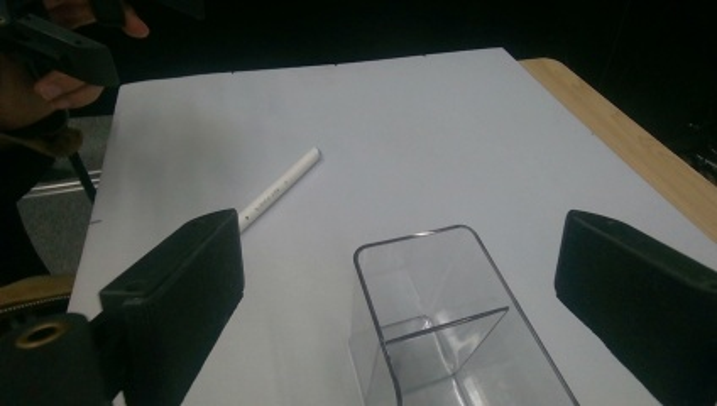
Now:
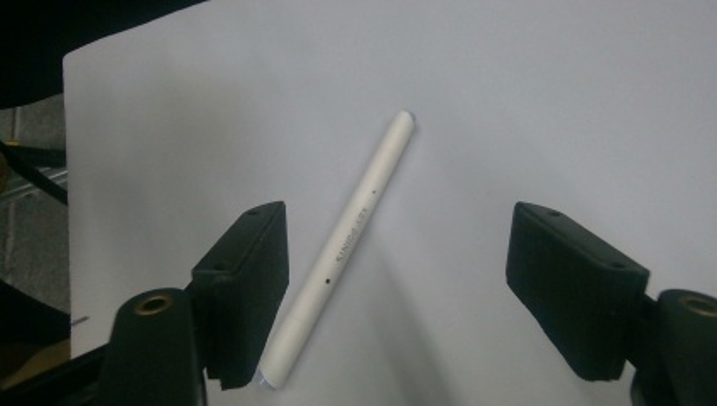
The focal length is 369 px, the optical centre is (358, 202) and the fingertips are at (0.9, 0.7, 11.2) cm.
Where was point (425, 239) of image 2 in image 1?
[308, 211]
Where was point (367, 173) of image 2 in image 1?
[285, 173]
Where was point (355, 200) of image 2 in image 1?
[274, 184]
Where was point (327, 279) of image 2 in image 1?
[246, 216]
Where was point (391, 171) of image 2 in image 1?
[299, 175]
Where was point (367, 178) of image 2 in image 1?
[284, 175]
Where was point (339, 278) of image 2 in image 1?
[255, 219]
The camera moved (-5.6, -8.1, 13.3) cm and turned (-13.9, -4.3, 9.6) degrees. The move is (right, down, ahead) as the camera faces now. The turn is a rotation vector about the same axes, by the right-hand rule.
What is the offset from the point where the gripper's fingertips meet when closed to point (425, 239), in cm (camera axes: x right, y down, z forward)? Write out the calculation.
In image 1: (308, 211)
Lens distortion: small
Corrected for the turn = (308, 211) rotated by (13.9, 4.3, -9.6) degrees = (330, 127)
Shift in y = 127 − 239 = -112 px
Pixels from centre = 127 − 202 = -75 px
Depth = (focal length × move down − pixels from centre × move ahead) ÷ shift = (369 × (-8.1) − (-75) × 13.3) ÷ (-112) = (-2988.9 − (-997.5)) ÷ (-112) = -1991.4 ÷ (-112) = 17.8 cm
Right of the camera = (x − centre x) × depth ÷ focal length = (425 − 358) × 17.8 ÷ 369 = 3.2 cm
Down from the camera = (y − centre y) × depth ÷ focal length = (239 − 202) × 17.8 ÷ 369 = 1.8 cm
Offset = (right, down, depth) − fingertips = (3.2, 1.8, 17.8) − (0.9, 0.7, 11.2) = (2.3, 1.1, 6.6) cm
Would closing now pinch that exact spot? no
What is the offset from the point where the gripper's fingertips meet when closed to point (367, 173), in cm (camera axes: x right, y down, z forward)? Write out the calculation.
In image 1: (285, 173)
Lens distortion: small
Corrected for the turn = (285, 173) rotated by (13.9, 4.3, -9.6) degrees = (299, 92)
Shift in y = 92 − 173 = -81 px
Pixels from centre = 92 − 202 = -110 px
Depth = (focal length × move down − pixels from centre × move ahead) ÷ shift = (369 × (-8.1) − (-110) × 13.3) ÷ (-81) = (-2988.9 − (-1463)) ÷ (-81) = -1525.9 ÷ (-81) = 18.8 cm
Right of the camera = (x − centre x) × depth ÷ focal length = (367 − 358) × 18.8 ÷ 369 = 0.5 cm
Down from the camera = (y − centre y) × depth ÷ focal length = (173 − 202) × 18.8 ÷ 369 = -1.5 cm
Offset = (right, down, depth) − fingertips = (0.5, -1.5, 18.8) − (0.9, 0.7, 11.2) = (-0.4, -2.2, 7.6) cm
Would closing now pinch that exact spot? no
